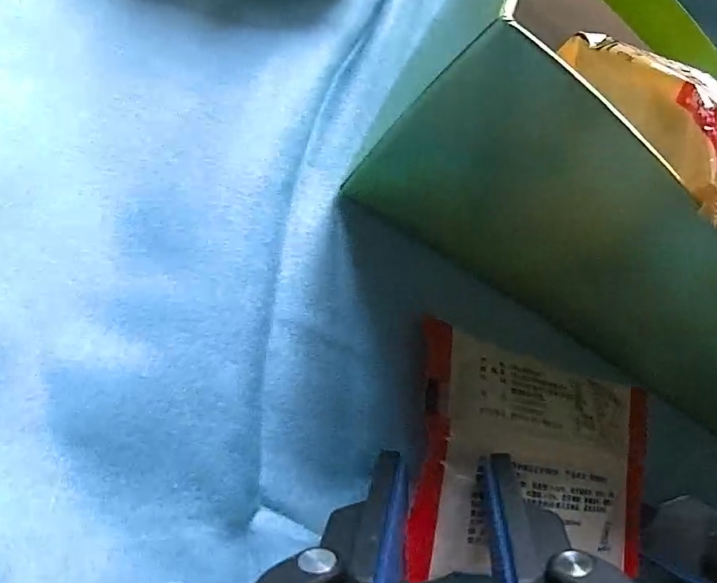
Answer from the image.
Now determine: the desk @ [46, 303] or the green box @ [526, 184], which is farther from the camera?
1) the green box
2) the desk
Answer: 1
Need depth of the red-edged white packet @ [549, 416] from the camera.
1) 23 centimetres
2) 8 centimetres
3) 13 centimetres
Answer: 3
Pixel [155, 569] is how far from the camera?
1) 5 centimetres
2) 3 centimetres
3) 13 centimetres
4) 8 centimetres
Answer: 4
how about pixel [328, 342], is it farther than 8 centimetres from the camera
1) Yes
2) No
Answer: 1
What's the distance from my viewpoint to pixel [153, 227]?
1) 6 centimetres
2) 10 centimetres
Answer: 2
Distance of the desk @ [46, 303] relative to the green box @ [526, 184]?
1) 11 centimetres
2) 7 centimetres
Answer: 1
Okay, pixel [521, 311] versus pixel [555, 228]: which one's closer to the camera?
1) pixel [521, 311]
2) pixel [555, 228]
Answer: 2
